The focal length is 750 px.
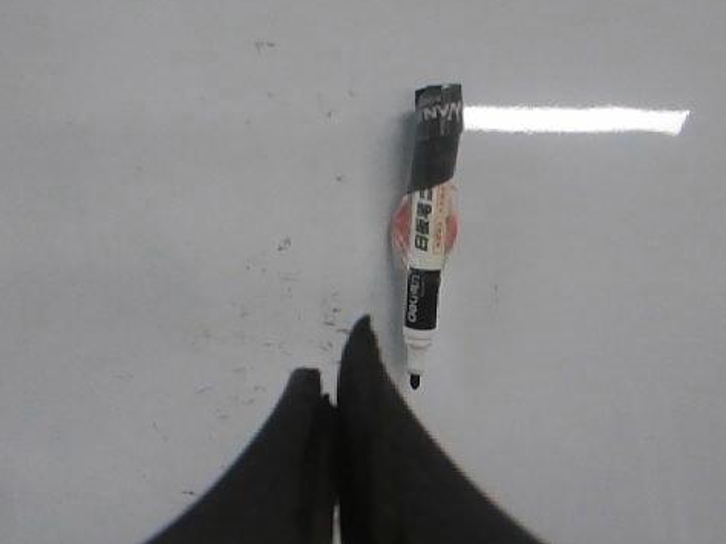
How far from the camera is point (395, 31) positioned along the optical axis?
33.3 centimetres

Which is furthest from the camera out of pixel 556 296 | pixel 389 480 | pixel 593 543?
pixel 593 543

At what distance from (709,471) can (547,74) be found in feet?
0.673

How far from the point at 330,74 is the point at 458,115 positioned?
6.4 cm

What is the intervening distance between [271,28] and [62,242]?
0.461 ft

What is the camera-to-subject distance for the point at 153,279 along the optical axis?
1.166ft

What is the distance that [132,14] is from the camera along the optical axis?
332 mm

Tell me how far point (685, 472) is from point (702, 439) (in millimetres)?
19

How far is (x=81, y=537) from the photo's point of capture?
1.257 feet

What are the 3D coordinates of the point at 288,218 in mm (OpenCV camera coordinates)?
(-35, -25, 350)

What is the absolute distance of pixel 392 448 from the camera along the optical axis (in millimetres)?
94

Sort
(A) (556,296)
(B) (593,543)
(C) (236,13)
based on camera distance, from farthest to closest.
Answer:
(B) (593,543) > (A) (556,296) > (C) (236,13)

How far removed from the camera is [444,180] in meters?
0.321

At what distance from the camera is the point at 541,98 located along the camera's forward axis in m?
0.338

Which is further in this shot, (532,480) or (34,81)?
(532,480)

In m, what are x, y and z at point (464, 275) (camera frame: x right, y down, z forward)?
(0.048, 0.001, 0.354)

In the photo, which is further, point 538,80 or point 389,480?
point 538,80

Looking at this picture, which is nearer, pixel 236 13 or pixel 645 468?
pixel 236 13

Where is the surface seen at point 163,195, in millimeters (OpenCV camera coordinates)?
(-93, -36, 348)

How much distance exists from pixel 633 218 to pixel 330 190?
5.49 inches

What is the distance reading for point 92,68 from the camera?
13.24 inches

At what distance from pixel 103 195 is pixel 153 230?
28 millimetres

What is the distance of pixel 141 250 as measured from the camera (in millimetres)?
353
